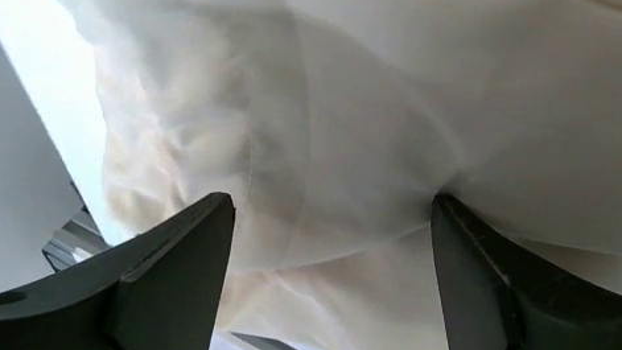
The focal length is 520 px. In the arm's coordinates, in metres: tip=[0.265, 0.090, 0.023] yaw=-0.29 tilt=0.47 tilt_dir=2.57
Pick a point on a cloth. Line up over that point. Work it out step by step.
Cloth: pixel (333, 40)
Spot straight below the gripper: (340, 190)
Error right in the image ≈ -0.004 m
Error up in the image ≈ 0.048 m
Image right, in the arm's axes = (cos(yaw), sin(yaw)) = (cos(-0.29), sin(-0.29)) = (0.958, -0.286)
Image up, in the arm's axes = (-sin(yaw), cos(yaw)) = (0.286, 0.958)
Move = error right × image right + error up × image up = -0.004 × (0.958, -0.286) + 0.048 × (0.286, 0.958) = (0.010, 0.047) m
New position = tip + move = (0.265, 0.090) + (0.010, 0.047) = (0.275, 0.137) m
Length of the move = √(0.010² + 0.047²) = 0.048 m
Already lined up (within 0.02 m)? 0.048 ≥ 0.02, so no
